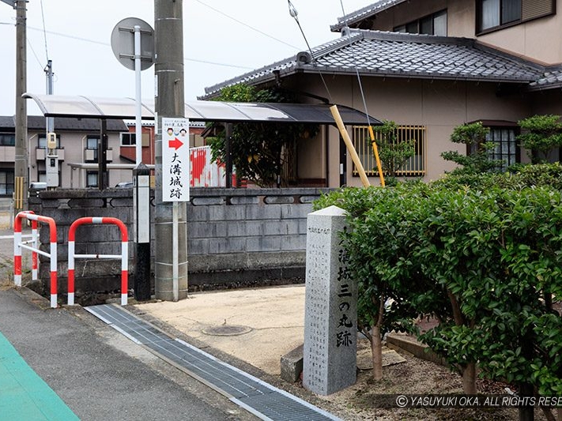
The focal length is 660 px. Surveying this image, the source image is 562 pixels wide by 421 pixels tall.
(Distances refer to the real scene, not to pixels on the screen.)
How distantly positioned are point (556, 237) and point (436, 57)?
13871 millimetres

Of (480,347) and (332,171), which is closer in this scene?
(480,347)

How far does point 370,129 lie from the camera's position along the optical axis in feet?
43.4

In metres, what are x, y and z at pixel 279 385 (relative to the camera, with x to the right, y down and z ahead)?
(-0.01, 1.65, 6.20)

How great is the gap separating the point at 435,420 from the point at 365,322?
4.28 feet

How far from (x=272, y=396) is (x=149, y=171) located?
209 inches

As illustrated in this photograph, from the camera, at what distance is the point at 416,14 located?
834 inches

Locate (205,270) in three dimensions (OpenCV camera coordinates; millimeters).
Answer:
(-1333, 1067, 11707)

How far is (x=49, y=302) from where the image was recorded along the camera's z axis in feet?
32.9

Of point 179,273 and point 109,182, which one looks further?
point 109,182

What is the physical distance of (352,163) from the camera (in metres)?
15.1

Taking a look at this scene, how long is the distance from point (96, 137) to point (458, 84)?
3930 cm

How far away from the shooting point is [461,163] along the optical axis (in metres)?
14.0

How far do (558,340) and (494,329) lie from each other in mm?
542

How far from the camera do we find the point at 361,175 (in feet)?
36.4

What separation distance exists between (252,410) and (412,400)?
135 cm

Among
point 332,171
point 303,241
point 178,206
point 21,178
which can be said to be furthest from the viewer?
point 21,178

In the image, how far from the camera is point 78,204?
10672mm

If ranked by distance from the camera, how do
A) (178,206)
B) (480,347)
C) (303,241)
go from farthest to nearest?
1. (303,241)
2. (178,206)
3. (480,347)

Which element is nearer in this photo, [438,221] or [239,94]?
[438,221]

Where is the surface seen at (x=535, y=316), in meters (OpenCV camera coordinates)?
(1.62, 0.67, 4.14)

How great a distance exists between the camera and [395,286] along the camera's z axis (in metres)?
5.30

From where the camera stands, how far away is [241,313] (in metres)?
9.29
